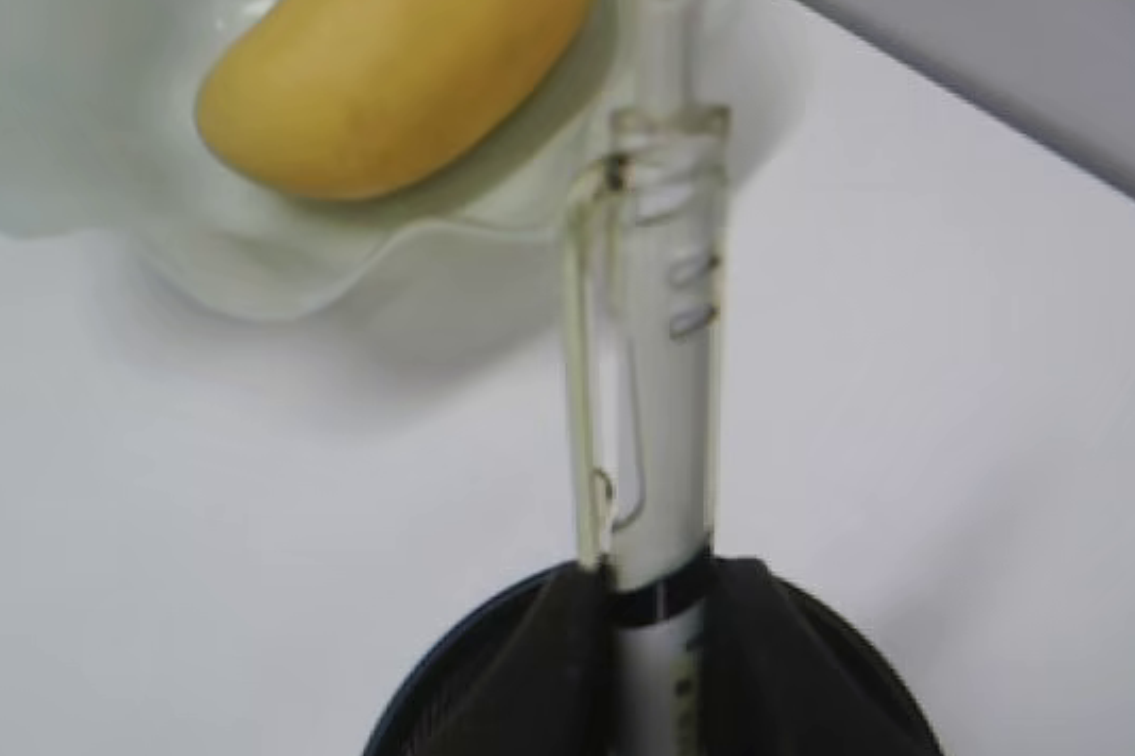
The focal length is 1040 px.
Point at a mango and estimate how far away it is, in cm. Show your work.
Pixel: (387, 62)
Edges: (207, 77), (543, 77)
Size in the image = 543 - 207 = 336 px
Actual size ≈ 8.0 cm
Distance from the camera = focal length · actual size / size in the image = 1040 · 8.0 / 336 = 24.8 cm
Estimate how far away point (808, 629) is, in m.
0.10
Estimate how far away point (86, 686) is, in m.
0.25
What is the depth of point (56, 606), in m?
0.26
